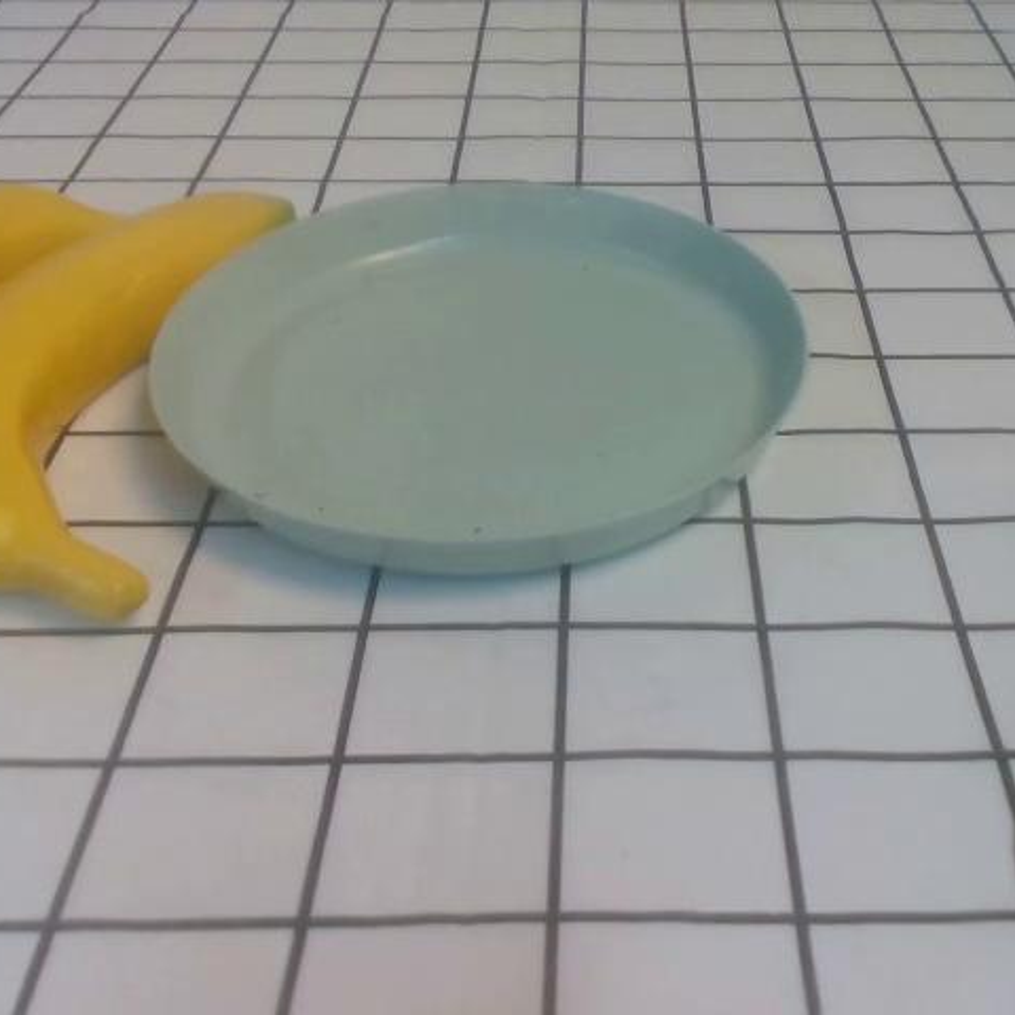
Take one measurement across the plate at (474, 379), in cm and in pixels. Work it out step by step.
Physical size ≈ 18.4 cm
Edges: (151, 378), (800, 378)
Size in the image = 800 - 151 = 649 px
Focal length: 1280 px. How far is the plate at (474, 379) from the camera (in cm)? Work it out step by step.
Depth = focal length · physical size / size in the image = 1280 · 18.4 / 649 = 36.3 cm
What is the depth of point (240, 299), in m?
0.402
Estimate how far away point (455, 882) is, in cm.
25.8
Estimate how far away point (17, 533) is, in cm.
30.6
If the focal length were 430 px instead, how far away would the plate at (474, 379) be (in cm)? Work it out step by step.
Depth = focal length · physical size / size in the image = 430 · 18.4 / 649 = 12.2 cm
